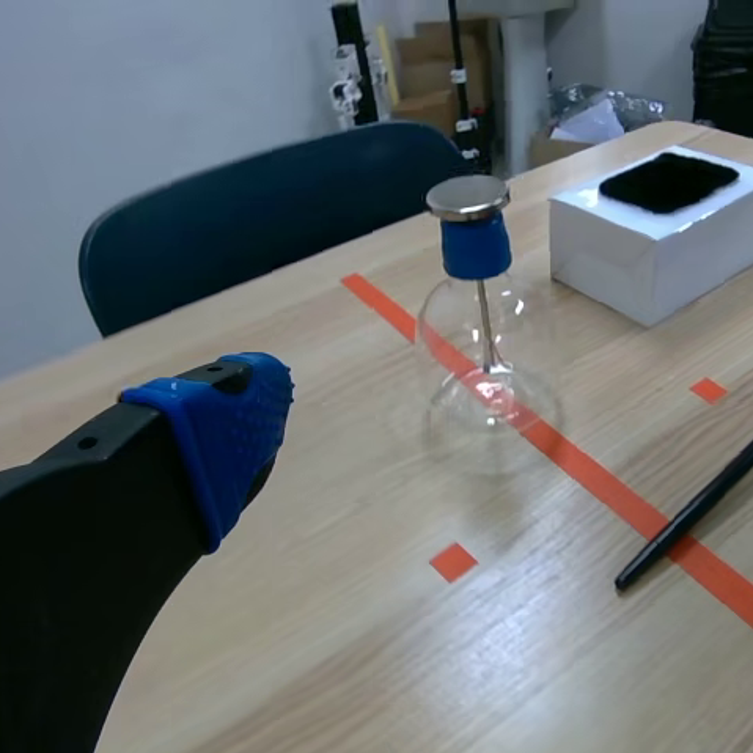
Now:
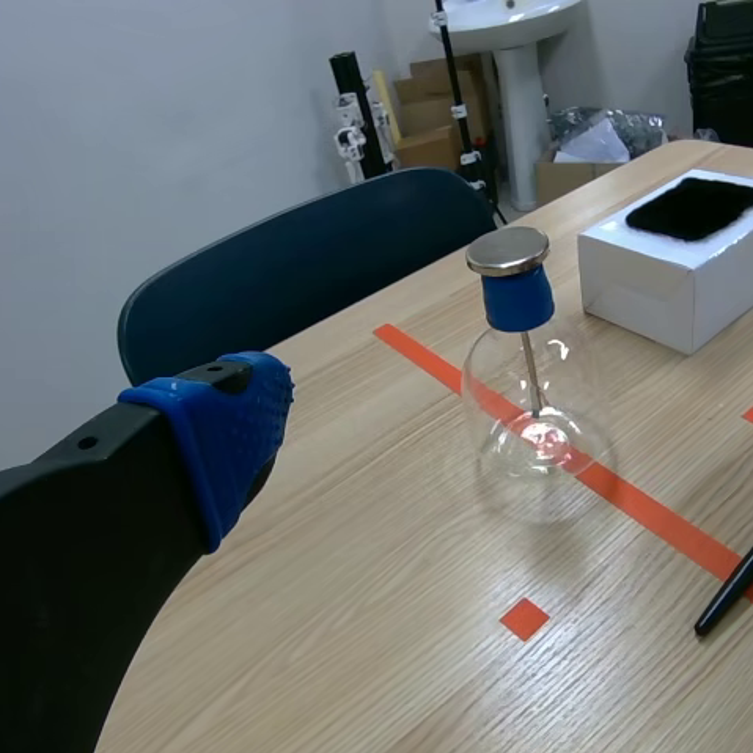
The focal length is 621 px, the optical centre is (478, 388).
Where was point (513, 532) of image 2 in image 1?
[453, 480]
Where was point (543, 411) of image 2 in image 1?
[495, 367]
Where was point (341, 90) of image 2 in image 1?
[340, 41]
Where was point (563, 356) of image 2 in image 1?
[518, 311]
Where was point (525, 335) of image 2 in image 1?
[481, 285]
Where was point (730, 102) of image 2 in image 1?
[731, 95]
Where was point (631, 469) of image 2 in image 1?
[575, 430]
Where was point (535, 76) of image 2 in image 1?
[540, 48]
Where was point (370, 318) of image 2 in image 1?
[338, 266]
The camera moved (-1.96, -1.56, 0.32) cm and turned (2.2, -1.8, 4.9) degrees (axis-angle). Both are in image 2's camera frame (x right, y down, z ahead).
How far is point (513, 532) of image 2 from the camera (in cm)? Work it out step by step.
In image 1: (453, 480)
Lens distortion: small
With the camera's turn undone = (453, 480) rotated by (-2.2, 1.8, -4.9) degrees = (481, 505)
Parallax in x = 481 - 513 = -32 px
Pixels from centre = 481 - 478 = 3 px
Depth = (focal length · move right - pixels from centre · move ahead) / parallax = (621 · (-1.96) - 3 · 0.32) / (-32) = (-1217.16 - 0.96) / (-32) = -1218.12 / (-32) = 38.1 cm
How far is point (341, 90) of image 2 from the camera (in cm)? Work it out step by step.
In image 1: (340, 41)
Lens distortion: small
With the camera's turn undone = (340, 41) rotated by (-2.2, 1.8, -4.9) degrees = (336, 86)
Parallax in x = 336 - 341 = -5 px, too small to triangulate
Depth by eye ≈ 175.5 cm
